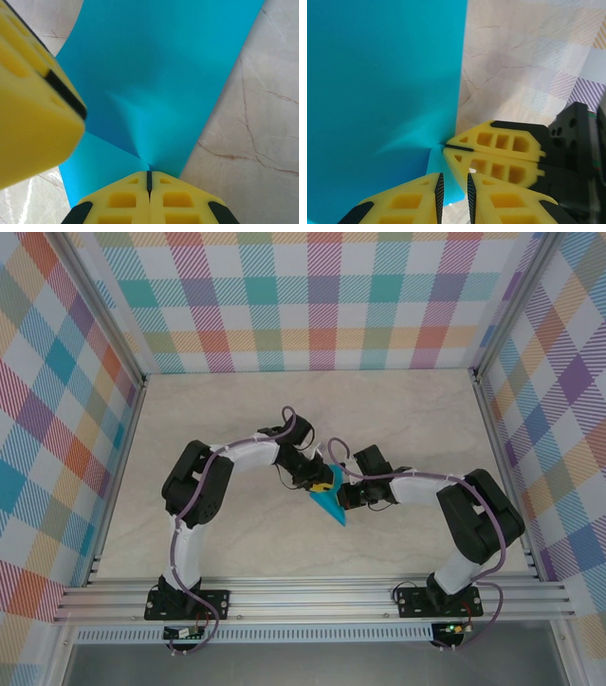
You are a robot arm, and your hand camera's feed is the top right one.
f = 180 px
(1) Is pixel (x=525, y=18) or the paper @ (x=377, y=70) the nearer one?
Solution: the paper @ (x=377, y=70)
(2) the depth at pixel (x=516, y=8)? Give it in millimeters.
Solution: 131 mm
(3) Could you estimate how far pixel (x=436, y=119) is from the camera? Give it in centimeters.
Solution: 11.6 cm
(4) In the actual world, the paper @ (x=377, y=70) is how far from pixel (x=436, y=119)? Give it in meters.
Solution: 0.051 m
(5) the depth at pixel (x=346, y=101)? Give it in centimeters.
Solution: 7.1 cm
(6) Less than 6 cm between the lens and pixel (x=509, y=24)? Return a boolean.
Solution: false
